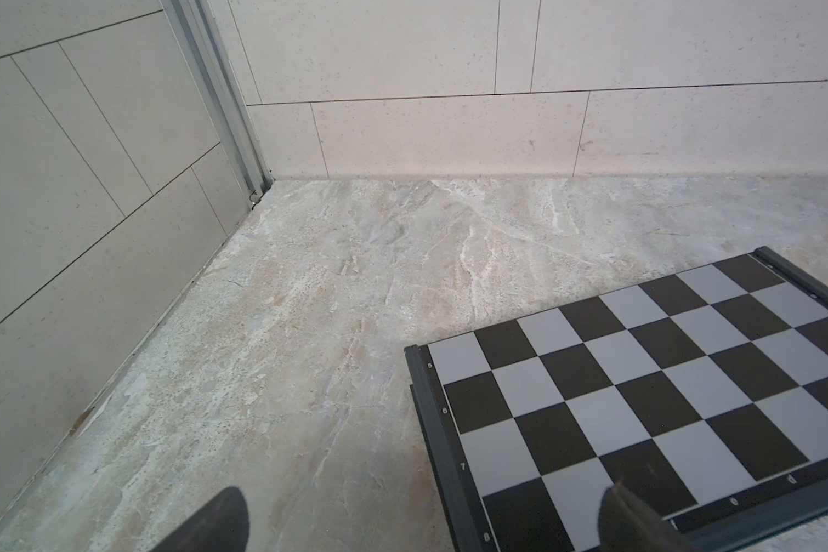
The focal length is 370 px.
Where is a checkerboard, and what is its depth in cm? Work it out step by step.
Position in the image: (697, 386)
Endpoints: (660, 278), (734, 512)
Size in the image = sqrt((734 - 660)**2 + (512 - 278)**2) = 245 px
True size ~ 12.5 cm
Distance = focal length * true size / size in the image = 370 * 12.5 / 245 = 18.9 cm
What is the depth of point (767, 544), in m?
0.164
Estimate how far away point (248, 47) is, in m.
0.400
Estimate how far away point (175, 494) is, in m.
0.203
